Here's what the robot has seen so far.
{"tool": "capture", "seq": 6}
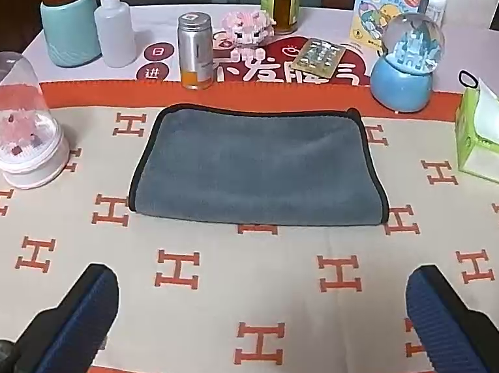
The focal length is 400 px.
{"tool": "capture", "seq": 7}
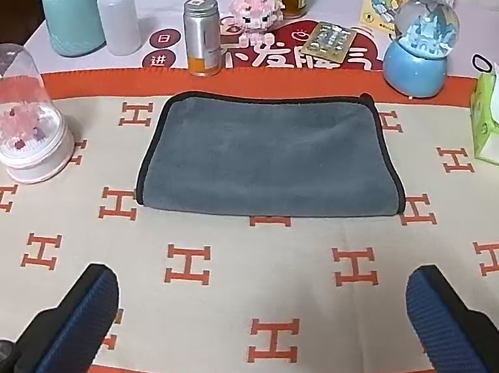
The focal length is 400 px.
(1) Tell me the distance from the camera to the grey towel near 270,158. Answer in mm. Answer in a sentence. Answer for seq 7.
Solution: The grey towel near 270,158 appears at a camera distance of 483 mm.
